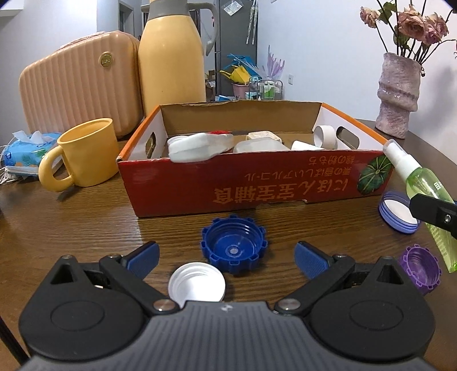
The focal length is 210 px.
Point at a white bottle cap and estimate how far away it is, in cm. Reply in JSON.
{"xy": [405, 164], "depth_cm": 13.2}
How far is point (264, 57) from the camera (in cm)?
216.3
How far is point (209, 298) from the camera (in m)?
0.14
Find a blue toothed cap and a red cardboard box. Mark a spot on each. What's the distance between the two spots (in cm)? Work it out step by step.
Blue toothed cap: at (234, 244), depth ≈ 18.3 cm
Red cardboard box: at (226, 182), depth ≈ 20.0 cm
Offset across the image ≈ 5.5 cm
Depth offset = 20.0 - 18.3 = 1.7 cm
Distance = √(offset across the image² + depth offset²) = √(5.5² + 1.7²) = 5.8 cm
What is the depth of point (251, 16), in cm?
212.6
